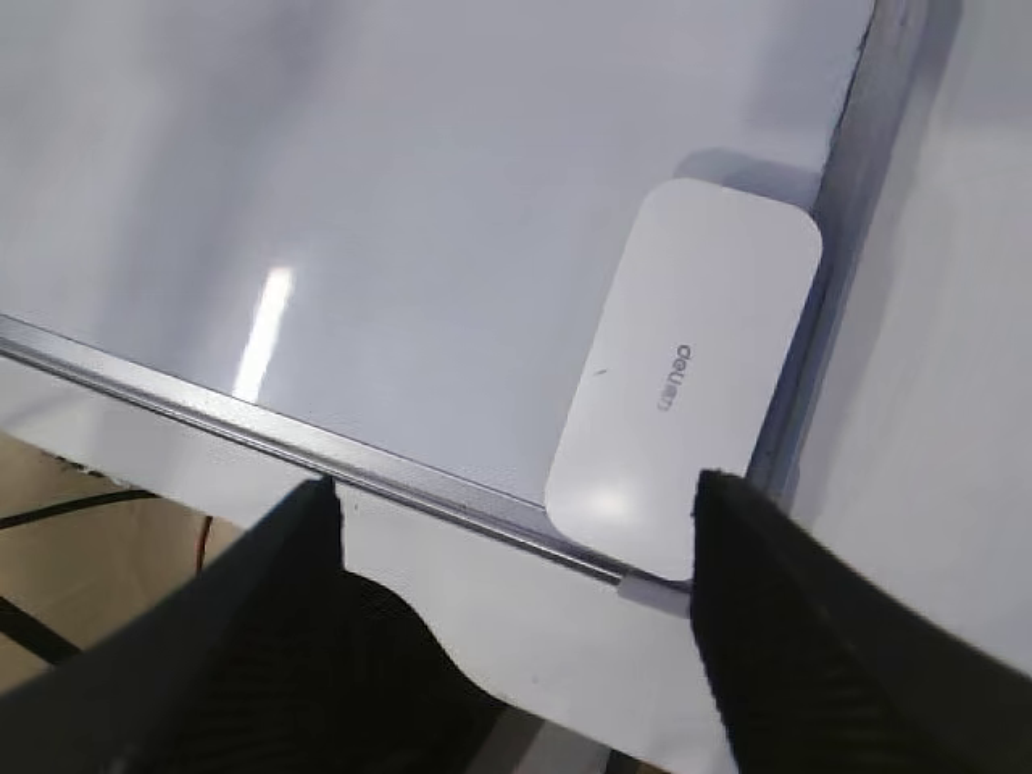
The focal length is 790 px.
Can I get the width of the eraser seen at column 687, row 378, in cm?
5.9 cm.
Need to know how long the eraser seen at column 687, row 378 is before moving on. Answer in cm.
12.7 cm.
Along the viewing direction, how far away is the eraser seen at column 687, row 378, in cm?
25.4 cm.
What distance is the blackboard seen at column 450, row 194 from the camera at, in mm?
318 mm.
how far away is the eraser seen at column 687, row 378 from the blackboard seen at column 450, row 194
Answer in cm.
12.7 cm.
